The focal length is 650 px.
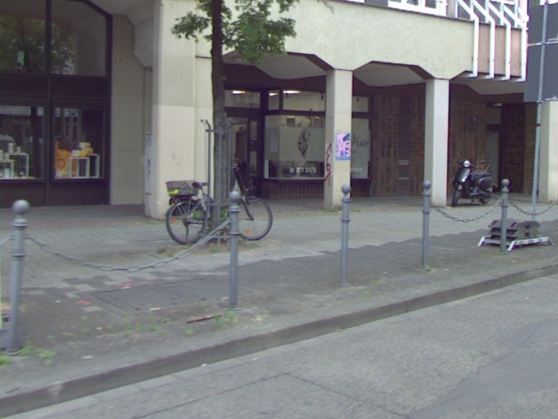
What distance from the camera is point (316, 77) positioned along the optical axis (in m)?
17.2

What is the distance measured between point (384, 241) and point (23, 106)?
333 inches

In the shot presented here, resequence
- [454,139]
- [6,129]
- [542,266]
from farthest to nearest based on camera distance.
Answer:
[454,139] > [6,129] > [542,266]

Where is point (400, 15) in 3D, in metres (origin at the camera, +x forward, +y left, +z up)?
(15.34, -2.84, 4.41)

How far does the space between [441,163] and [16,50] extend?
13500 millimetres

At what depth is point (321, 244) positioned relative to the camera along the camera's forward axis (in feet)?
31.7

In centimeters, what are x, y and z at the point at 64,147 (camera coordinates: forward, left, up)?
(1417, 482, 133)

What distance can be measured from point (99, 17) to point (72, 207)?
508cm

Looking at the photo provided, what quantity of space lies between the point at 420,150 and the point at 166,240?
38.2 feet

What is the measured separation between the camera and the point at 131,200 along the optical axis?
14.6m

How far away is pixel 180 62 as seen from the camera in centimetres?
1210

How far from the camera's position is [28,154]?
13576 mm

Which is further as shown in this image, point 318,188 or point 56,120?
point 318,188

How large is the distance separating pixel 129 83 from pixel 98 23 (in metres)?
2.31

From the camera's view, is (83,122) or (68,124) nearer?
(68,124)

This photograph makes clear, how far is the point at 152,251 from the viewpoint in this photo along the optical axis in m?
8.56

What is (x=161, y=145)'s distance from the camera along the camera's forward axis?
1208cm

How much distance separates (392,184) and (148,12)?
8.88 m

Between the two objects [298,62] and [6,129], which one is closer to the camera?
[6,129]

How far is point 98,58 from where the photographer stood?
15.6 m

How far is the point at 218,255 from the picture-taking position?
335 inches

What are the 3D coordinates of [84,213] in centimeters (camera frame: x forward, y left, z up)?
(1233, 378, -7)

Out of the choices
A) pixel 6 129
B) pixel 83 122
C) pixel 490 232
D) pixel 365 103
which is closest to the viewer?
pixel 490 232
